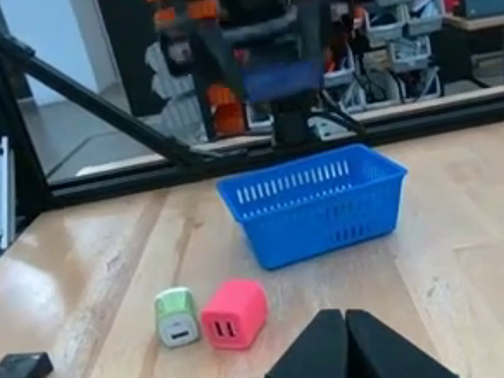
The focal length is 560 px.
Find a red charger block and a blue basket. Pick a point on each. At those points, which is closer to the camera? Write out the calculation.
Red charger block: at (237, 309), depth ≈ 37.9 cm
Blue basket: at (313, 206), depth ≈ 46.4 cm
Depths: 37.9 < 46.4
Closer to the camera: red charger block
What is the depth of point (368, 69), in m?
2.217
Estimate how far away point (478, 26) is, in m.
1.999
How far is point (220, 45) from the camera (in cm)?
48.9
